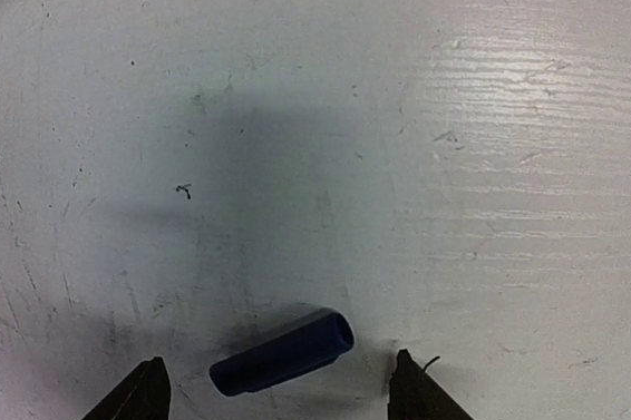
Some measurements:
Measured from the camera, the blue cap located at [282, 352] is 0.10 m away.
